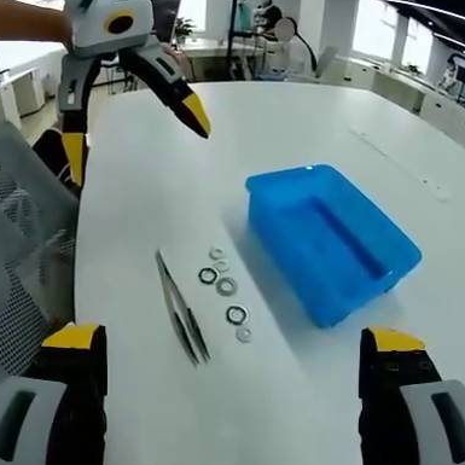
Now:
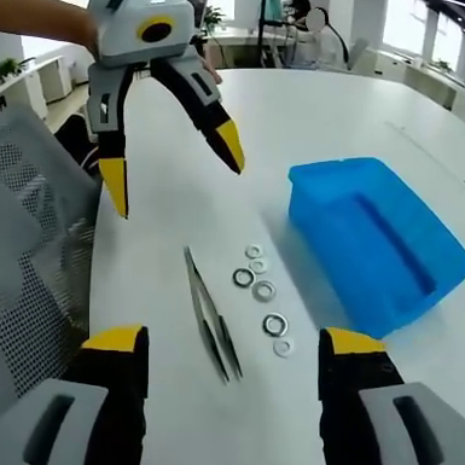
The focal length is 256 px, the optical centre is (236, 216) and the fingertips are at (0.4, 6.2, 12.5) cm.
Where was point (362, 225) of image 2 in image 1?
[316, 225]
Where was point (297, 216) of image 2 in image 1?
[255, 221]
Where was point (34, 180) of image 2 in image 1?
[15, 192]
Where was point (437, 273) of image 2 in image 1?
[387, 265]
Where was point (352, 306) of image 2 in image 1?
[305, 296]
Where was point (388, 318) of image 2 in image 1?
[339, 306]
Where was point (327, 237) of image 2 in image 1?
[280, 237]
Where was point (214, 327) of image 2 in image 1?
[184, 318]
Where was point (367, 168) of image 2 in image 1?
[321, 175]
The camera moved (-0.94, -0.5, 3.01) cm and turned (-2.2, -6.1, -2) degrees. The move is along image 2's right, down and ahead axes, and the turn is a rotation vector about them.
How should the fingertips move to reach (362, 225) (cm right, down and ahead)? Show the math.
In image 1: (316, 225)
Lens distortion: too large to triangulate
Estimated depth ≈ 24.8 cm
Right of the camera ≈ 13.4 cm
Down from the camera ≈ 1.0 cm
Offset = (right, down, depth) − fingertips = (13.4, 1.0, 24.8) − (0.4, 6.2, 12.5) = (13.0, -5.2, 12.3) cm
If I closed now, would that point be between the fingertips? no
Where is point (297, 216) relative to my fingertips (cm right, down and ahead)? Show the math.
In image 1: (255, 221)
Lens distortion: too large to triangulate
Estimated depth ≈ 23.8 cm
Right of the camera = (x − centre x) × depth ÷ focal length = (297 − 236) × 23.8 ÷ 256 = 5.7 cm
Down from the camera = (y − centre y) × depth ÷ focal length = (216 − 216) × 23.8 ÷ 256 = 0.0 cm
Offset = (right, down, depth) − fingertips = (5.7, 0.0, 23.8) − (0.4, 6.2, 12.5) = (5.3, -6.2, 11.3) cm
If I closed now, would that point be between the fingertips? no
